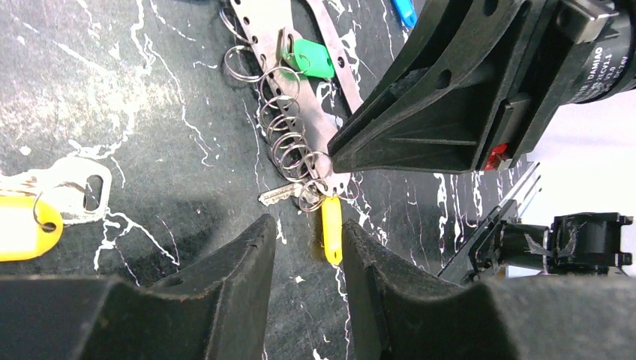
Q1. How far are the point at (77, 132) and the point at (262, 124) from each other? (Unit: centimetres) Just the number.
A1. 9.0

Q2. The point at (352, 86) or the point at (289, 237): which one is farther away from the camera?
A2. point at (352, 86)

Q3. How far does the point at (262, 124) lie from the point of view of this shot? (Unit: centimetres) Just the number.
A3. 18.8

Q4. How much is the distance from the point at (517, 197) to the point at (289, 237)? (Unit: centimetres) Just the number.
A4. 52.0

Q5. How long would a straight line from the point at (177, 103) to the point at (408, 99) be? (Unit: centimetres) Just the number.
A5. 11.1

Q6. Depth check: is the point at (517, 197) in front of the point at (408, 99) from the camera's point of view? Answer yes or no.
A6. no

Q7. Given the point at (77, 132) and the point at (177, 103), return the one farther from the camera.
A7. point at (177, 103)

